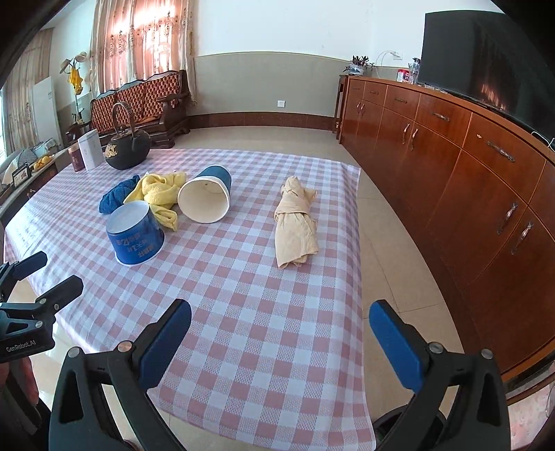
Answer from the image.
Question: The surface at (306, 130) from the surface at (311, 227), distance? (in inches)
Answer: ~97.7 inches.

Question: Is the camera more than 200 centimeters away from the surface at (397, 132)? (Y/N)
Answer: N.

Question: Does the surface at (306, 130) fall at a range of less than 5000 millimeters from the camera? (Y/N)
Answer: Y.

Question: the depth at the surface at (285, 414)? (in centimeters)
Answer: ~12.7 centimeters.

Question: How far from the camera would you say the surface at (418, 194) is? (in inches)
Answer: ~35.8 inches.

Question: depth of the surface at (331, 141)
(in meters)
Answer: ~2.058 meters.

